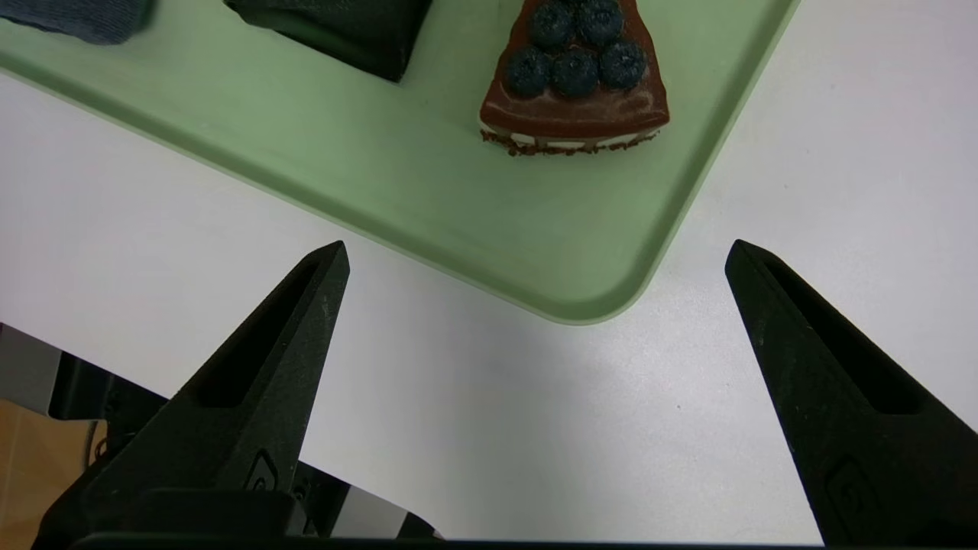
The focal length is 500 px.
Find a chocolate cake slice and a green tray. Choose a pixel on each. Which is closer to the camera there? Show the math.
Chocolate cake slice: at (575, 96), depth: about 17.6 cm
Green tray: at (548, 228), depth: about 23.3 cm
Compare the depths: 17.6 < 23.3
Closer: chocolate cake slice
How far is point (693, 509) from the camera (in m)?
0.26
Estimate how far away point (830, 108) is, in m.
0.21
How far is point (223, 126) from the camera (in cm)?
23.9
